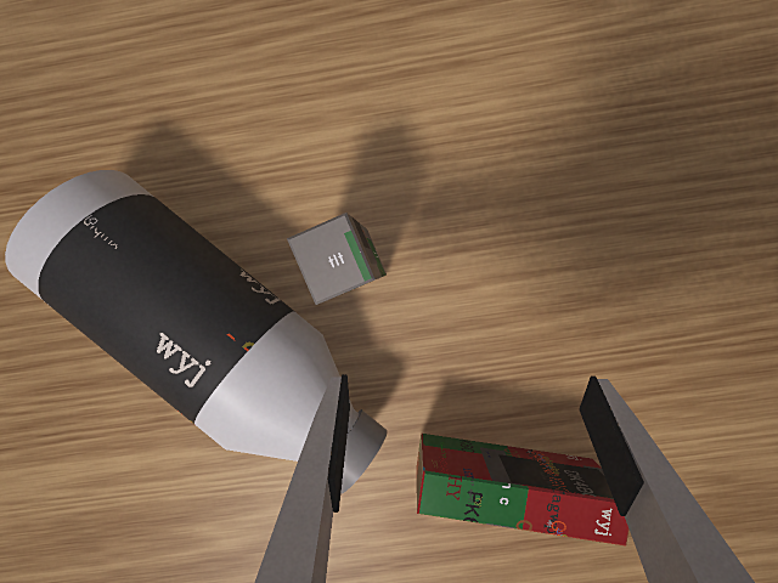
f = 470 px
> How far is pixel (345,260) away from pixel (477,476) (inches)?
3.8
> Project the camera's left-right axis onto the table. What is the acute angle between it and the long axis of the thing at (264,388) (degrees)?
39
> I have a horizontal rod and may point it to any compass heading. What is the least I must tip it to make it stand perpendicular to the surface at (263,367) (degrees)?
63
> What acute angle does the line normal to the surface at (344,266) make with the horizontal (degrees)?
90
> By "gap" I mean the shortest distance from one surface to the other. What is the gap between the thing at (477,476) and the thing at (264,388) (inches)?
0.7
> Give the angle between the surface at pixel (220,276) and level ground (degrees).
62
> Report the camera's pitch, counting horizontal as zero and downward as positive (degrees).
86
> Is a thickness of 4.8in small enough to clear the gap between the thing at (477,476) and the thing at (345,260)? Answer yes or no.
no
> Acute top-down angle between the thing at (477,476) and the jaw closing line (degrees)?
8
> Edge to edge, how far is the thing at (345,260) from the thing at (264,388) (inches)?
0.6
